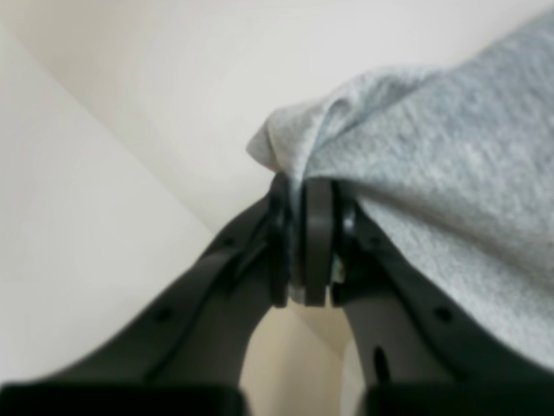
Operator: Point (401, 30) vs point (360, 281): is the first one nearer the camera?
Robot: No
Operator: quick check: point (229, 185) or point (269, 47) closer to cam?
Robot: Point (269, 47)
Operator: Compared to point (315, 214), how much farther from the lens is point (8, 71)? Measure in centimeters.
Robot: 22.9 cm
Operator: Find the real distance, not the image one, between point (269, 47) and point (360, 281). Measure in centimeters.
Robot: 30.0 cm
